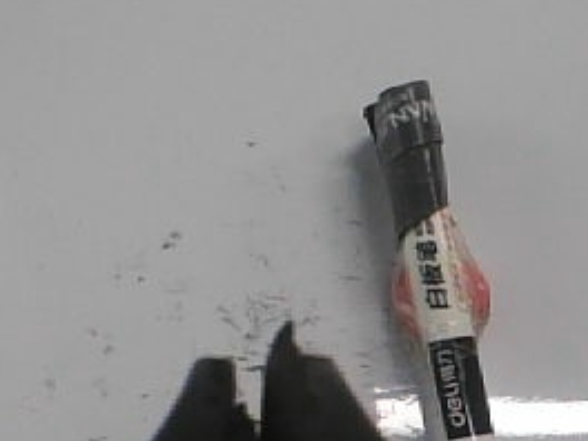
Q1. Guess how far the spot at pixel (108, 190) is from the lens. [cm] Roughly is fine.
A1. 36 centimetres

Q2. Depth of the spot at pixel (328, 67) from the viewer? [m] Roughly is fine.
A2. 0.36 metres

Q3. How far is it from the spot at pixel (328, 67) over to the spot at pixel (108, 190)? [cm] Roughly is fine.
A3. 8 centimetres

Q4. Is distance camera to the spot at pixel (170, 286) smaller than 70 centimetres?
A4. yes

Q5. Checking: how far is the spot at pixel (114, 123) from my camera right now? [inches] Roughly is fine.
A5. 14 inches

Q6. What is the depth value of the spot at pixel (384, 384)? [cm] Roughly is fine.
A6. 34 centimetres

